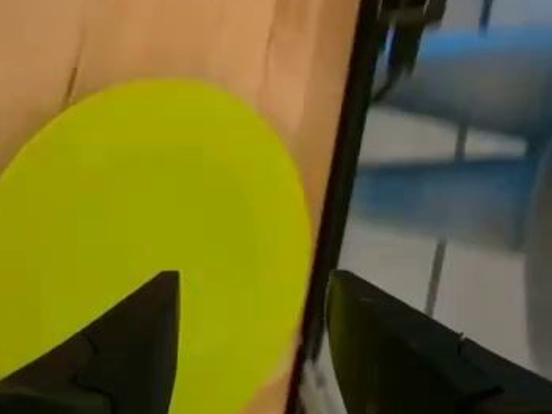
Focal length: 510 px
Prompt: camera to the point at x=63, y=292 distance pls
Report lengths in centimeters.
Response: Somewhere near 28.6 cm.

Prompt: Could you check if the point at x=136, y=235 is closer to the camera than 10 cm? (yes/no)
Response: No

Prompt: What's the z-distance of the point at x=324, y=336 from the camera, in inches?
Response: I'd say 18.3 in.

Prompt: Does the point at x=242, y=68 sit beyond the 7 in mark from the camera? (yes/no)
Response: Yes

